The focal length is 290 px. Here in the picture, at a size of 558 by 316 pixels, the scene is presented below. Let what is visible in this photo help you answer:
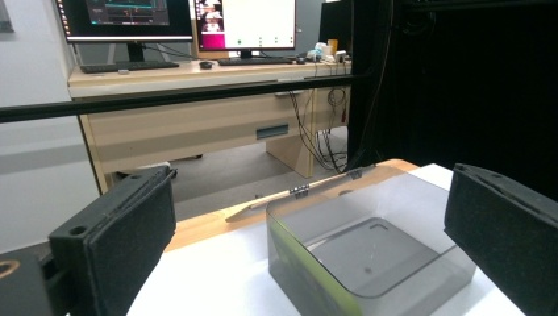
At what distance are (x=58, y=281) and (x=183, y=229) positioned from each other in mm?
470

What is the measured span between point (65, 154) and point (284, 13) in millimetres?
1396

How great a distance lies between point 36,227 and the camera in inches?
48.34

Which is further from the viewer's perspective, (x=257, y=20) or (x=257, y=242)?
(x=257, y=20)

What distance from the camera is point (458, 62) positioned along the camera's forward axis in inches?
50.96

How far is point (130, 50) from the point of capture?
155.9cm

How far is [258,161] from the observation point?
2.22m

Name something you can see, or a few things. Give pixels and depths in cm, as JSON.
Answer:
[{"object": "box", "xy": [367, 253], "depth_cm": 41.0}, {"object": "wooden desk", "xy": [198, 124], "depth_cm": 143.8}]

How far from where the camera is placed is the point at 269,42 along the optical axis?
1783 mm

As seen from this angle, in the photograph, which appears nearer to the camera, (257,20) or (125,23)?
(125,23)

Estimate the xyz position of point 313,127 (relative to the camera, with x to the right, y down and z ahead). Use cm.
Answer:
(21.6, -19.5, 180.5)

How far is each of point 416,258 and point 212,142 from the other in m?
1.27

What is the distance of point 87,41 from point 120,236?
1.71m

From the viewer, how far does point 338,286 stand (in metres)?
0.24

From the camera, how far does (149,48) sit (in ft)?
6.04

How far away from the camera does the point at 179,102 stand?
1.04 meters

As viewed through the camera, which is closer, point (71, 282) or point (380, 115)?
point (71, 282)

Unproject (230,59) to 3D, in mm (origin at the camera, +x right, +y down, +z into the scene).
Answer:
(-294, -592, 1722)
